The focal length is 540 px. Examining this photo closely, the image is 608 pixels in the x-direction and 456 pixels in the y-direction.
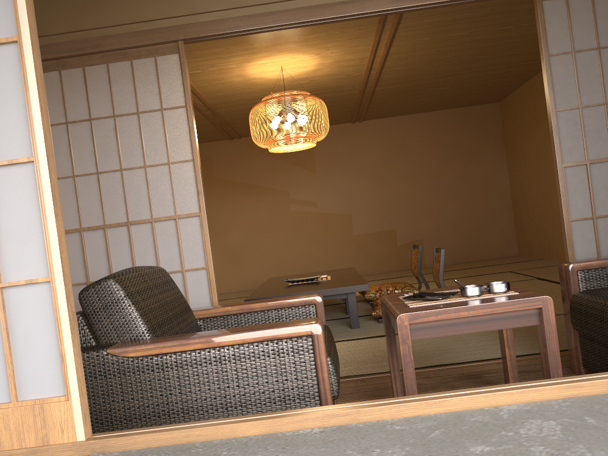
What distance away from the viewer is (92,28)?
300 centimetres

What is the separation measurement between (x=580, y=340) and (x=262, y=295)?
252 cm

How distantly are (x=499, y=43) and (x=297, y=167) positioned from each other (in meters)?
3.99

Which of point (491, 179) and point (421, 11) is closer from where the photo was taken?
point (421, 11)

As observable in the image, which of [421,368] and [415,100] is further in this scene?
[415,100]

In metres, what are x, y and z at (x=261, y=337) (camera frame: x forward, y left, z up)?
(1.75, 0.14, -0.36)

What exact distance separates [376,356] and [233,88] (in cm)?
375

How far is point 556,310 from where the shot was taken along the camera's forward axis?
4.02 meters

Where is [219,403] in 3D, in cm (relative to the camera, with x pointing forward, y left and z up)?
(176, 28, -58)

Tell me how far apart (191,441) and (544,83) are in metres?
2.59

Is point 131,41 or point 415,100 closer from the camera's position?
point 131,41

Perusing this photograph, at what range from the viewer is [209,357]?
176cm

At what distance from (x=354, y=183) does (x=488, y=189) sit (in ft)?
7.11

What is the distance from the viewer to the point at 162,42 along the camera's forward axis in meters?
2.94

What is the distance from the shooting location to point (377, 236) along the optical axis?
8809 millimetres

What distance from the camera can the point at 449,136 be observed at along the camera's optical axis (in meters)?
8.78

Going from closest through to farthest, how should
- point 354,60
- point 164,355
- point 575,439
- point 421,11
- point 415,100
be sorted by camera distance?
point 575,439 → point 164,355 → point 421,11 → point 354,60 → point 415,100

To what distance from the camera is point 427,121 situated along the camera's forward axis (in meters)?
8.79

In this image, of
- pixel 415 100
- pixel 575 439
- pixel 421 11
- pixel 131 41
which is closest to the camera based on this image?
pixel 575 439

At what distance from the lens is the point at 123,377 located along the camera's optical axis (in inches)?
69.6

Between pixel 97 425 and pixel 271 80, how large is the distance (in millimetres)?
4679

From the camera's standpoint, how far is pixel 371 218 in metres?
8.81

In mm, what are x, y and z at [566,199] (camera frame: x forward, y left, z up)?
(2869, -1398, 154)
